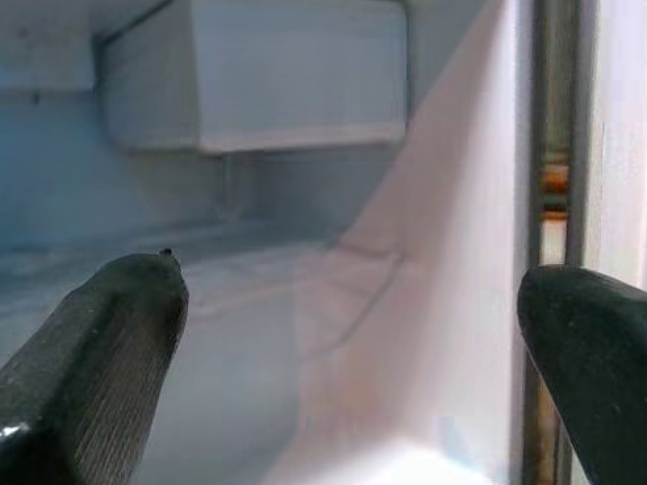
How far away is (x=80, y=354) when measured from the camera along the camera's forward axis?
0.063m

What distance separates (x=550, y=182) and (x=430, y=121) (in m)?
0.104

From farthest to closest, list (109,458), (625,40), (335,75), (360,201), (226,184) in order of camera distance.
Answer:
(226,184) > (360,201) > (335,75) > (625,40) > (109,458)

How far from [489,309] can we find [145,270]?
14.52 inches

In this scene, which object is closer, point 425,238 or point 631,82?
point 631,82

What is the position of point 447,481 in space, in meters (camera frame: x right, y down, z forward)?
(0.104, 0.200, 0.451)

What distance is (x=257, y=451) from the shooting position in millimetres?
494

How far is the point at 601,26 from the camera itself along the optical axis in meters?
0.327

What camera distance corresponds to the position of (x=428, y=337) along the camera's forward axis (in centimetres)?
46.6

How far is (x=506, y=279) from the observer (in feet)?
1.317

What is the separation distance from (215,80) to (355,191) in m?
0.204

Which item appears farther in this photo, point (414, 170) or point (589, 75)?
point (414, 170)

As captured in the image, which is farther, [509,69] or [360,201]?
[360,201]

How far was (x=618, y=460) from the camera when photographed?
0.243 ft

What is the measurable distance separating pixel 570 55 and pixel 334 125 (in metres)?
0.164

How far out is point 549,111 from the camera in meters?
0.369

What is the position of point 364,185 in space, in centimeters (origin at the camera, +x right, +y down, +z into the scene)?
(3.8, -5.2, 49.2)

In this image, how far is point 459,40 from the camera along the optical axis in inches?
15.64

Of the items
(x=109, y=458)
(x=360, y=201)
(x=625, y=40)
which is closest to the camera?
(x=109, y=458)

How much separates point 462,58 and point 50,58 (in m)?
0.339

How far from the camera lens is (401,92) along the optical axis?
427 millimetres

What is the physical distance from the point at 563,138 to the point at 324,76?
0.171m

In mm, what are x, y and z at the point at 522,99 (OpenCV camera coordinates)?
(141, -101, 376)
